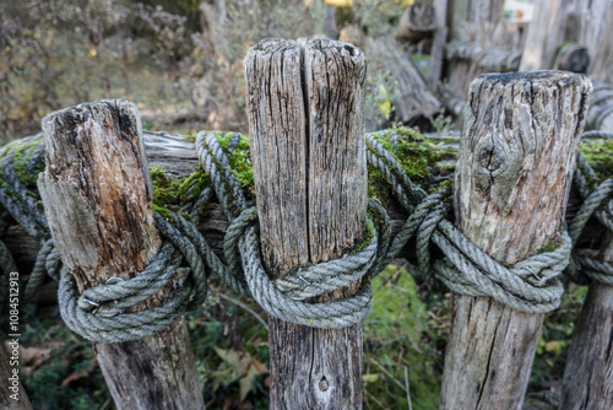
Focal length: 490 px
farther from lens, the thick twisted rope near (472, 260) or the split wooden log near (406, 80)	split wooden log
the spot at pixel (422, 330) distance to camera (cm)	93
the spot at pixel (536, 128) camera depth (cm)	44
the thick twisted rope near (472, 260) → the split wooden log near (406, 80) length (cm)	124
the spot at pixel (521, 162) depth estimate (cm)	45
